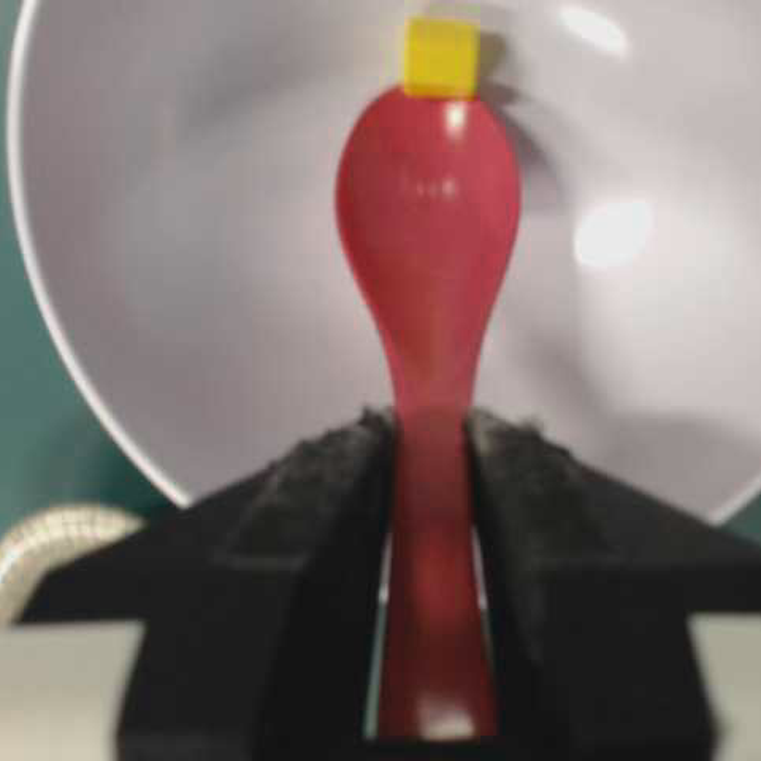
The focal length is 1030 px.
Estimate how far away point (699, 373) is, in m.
0.21
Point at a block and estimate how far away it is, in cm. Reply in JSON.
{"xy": [439, 57], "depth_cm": 19.1}
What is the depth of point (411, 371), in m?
0.17
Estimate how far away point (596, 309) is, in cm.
23.1
